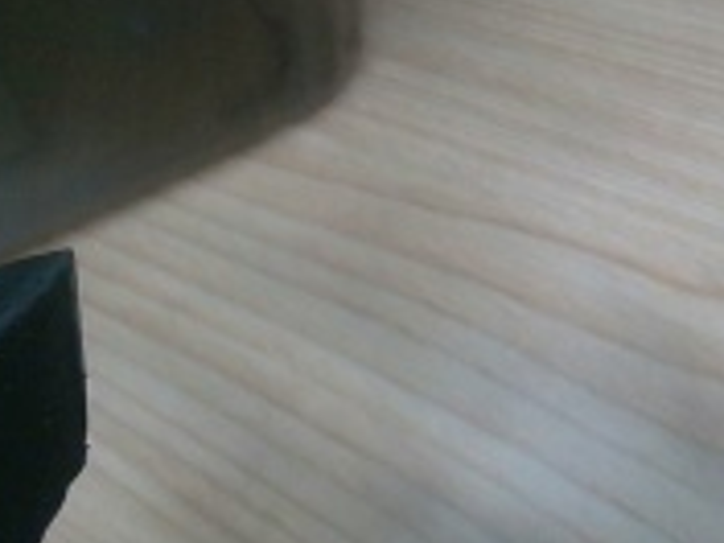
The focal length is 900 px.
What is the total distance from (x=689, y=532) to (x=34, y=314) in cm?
9.7

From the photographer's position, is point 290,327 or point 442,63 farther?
point 442,63

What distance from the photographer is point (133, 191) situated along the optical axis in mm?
181

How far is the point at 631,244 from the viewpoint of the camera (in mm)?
160

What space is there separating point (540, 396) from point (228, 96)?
0.09 m

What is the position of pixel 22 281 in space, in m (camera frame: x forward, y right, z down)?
(0.085, -0.033, 0.001)

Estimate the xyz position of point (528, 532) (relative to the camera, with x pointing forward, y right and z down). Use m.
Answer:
(0.132, 0.024, 0.038)

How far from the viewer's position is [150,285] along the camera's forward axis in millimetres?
167

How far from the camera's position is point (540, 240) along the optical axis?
0.16 meters

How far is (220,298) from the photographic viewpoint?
16.4 centimetres

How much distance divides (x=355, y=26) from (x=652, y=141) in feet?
0.24

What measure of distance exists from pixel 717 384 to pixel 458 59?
8.9cm

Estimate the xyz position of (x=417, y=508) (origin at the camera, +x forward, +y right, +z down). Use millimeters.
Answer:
(136, 8, 36)

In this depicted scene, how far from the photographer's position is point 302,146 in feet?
0.60

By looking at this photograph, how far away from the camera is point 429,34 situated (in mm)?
200

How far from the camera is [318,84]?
19.3 centimetres

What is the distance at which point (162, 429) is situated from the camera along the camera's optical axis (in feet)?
0.49
